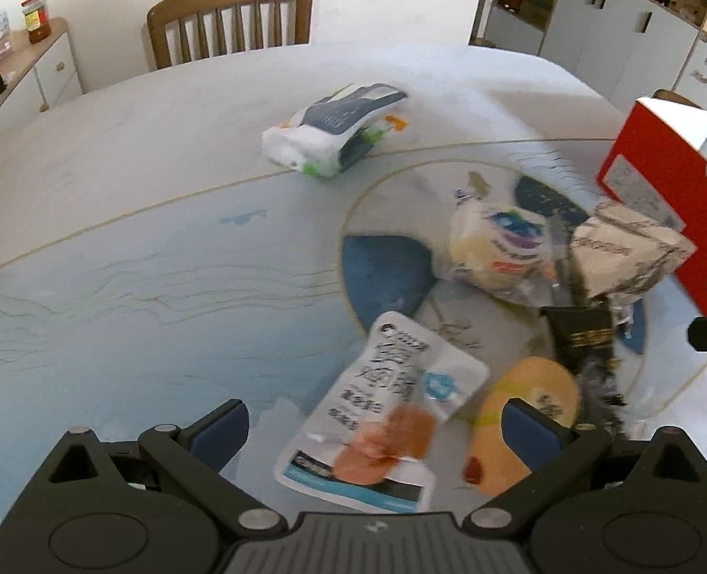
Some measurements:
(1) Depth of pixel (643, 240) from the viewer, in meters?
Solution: 0.204 meters
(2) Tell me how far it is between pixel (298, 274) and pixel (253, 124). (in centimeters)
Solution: 18.9 centimeters
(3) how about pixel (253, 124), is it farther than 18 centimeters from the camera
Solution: yes
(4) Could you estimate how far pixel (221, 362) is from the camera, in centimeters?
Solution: 21.1 centimeters
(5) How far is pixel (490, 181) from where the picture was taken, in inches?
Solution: 12.7 inches
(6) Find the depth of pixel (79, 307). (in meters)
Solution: 0.224 meters
